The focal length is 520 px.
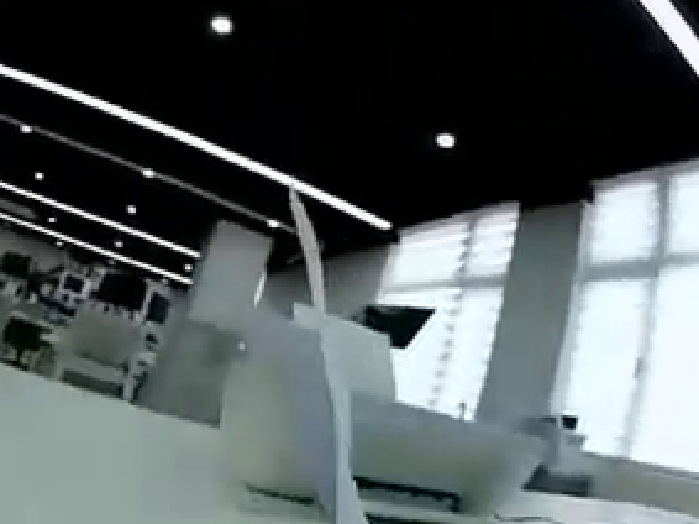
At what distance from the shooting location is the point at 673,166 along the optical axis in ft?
9.004

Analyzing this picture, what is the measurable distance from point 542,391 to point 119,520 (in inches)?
120.71

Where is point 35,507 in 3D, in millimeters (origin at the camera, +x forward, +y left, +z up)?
(264, 205, -155)

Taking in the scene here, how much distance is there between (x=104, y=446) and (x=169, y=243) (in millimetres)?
6554

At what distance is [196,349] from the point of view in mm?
1479

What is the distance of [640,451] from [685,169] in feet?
5.541

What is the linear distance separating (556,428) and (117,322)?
8.380 feet

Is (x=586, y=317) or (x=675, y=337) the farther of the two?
(x=586, y=317)

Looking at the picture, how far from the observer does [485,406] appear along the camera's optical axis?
11.005 feet

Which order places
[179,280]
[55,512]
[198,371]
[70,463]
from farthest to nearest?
1. [179,280]
2. [198,371]
3. [70,463]
4. [55,512]

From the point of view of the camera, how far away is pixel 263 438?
560 mm

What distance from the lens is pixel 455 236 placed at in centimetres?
452.2

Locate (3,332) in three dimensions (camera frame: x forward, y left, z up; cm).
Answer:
(441.2, 352.7, -63.0)

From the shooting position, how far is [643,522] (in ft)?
3.486

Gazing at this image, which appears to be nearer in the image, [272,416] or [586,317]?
[272,416]

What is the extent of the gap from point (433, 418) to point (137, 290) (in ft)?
20.384

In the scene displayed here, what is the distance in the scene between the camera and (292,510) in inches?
19.98

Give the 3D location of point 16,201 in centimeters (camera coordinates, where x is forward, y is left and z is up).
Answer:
(566.0, 425.7, 89.4)

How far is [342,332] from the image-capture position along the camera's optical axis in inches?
37.43

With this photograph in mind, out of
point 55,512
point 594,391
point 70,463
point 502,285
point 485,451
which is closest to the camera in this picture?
point 55,512

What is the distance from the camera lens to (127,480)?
0.418m

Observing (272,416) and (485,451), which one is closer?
(272,416)

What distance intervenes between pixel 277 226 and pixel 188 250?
1.527 metres
